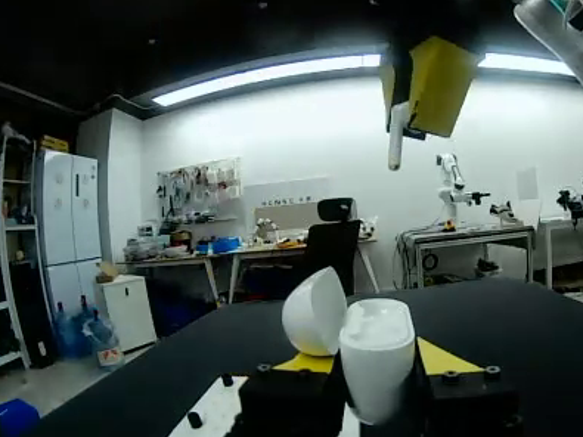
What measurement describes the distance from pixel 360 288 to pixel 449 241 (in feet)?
3.669

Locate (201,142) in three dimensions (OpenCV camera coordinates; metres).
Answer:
(-1.099, -0.870, 3.513)

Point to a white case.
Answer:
(377, 349)

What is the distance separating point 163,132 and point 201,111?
606 mm

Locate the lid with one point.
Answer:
(315,312)

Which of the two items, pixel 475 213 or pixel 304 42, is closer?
pixel 475 213

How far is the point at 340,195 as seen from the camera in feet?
9.937

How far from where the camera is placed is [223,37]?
292.2 centimetres

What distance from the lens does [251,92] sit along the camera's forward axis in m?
3.406

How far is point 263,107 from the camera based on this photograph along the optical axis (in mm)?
3346

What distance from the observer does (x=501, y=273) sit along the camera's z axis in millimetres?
2525

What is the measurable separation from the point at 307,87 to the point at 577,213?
10.021 ft

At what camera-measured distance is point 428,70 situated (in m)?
0.099

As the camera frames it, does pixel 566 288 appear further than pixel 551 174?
No

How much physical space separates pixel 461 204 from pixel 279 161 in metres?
1.855

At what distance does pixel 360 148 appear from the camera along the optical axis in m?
3.018

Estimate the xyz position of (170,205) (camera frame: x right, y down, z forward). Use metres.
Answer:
(-1.472, -0.149, 3.547)

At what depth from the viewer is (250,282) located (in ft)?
9.085
